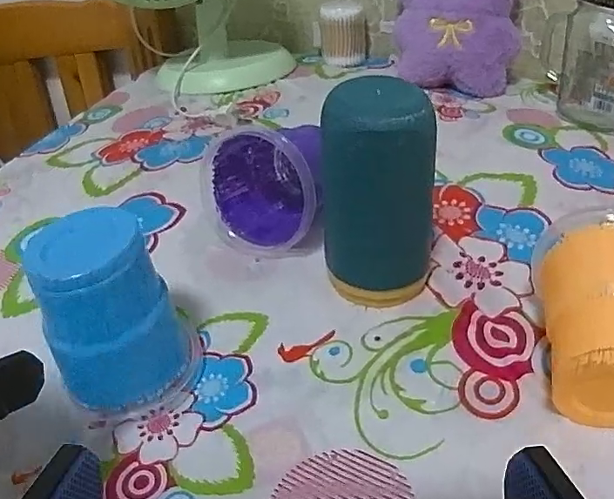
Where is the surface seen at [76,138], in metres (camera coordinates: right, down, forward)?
(-0.240, -0.121, 0.519)

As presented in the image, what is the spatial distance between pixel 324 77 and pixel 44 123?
0.584m

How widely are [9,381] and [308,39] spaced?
635 millimetres

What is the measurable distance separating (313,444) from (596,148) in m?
0.393

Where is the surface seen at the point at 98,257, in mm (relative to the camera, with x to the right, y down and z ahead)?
(-81, 2, 197)

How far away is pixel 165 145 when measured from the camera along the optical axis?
0.476m

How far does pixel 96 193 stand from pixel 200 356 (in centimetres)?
21.6

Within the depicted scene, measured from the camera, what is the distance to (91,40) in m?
0.749

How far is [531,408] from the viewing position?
22.2 centimetres

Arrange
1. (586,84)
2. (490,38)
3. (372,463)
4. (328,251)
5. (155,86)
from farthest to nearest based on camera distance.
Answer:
(155,86) → (490,38) → (586,84) → (328,251) → (372,463)

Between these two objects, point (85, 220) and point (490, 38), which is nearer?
point (85, 220)

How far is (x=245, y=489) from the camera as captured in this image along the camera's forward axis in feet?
0.652

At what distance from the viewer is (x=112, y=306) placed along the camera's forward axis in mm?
201

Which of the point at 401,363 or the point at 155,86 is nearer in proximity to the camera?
the point at 401,363

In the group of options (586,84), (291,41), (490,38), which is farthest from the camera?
(291,41)

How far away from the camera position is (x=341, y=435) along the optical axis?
219 millimetres

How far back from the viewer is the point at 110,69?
31.63 inches

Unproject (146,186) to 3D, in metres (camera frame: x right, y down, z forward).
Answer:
(-0.127, -0.051, 0.412)

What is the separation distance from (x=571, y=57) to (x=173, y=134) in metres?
0.395

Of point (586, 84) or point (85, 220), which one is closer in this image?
point (85, 220)

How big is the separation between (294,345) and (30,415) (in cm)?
14.0

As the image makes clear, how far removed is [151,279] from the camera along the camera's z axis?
8.59 inches

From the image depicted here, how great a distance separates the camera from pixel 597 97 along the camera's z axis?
0.451 metres
